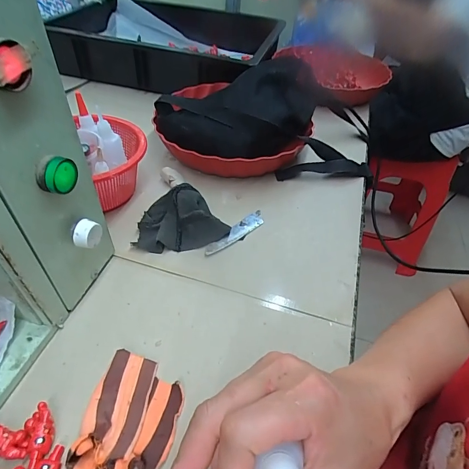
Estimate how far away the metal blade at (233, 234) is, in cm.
43.5
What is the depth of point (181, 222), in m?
0.397
